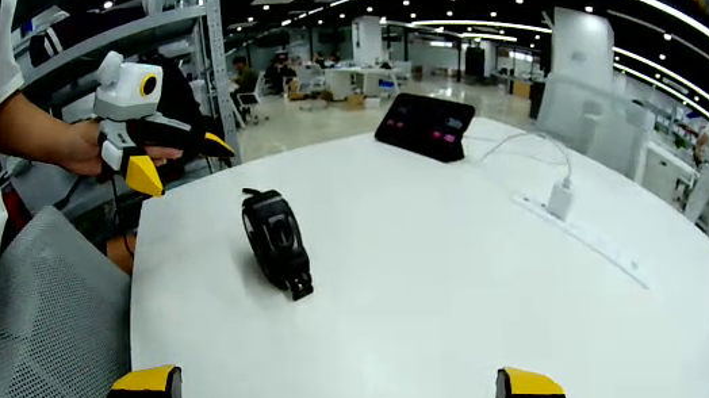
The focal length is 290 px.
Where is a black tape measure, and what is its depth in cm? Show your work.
Pixel: (271, 224)
Opposite edges: (259, 190), (295, 300)
Size in pixels = √((295 − 259)² + (300 − 190)²) = 116 px
Real size ≈ 12.0 cm
Depth = focal length × real size / size in pixels = 290 × 12.0 / 116 = 30.0 cm
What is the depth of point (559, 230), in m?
0.328
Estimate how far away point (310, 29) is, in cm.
494.2
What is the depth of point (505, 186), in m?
0.435
